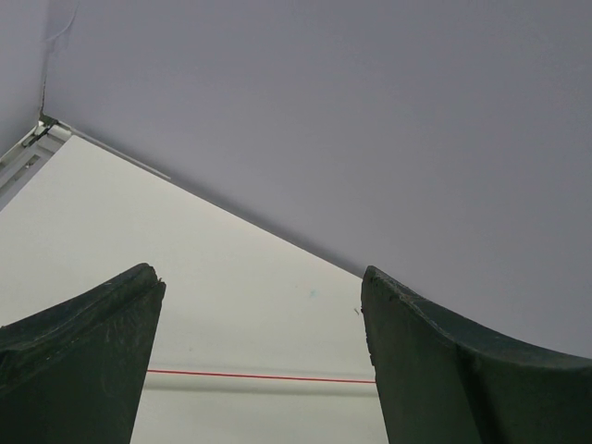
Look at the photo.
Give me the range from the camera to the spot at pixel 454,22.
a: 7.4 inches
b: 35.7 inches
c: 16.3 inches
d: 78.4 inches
c
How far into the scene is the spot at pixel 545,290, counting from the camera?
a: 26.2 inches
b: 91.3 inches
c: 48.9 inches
a
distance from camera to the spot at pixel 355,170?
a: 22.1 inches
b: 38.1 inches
a
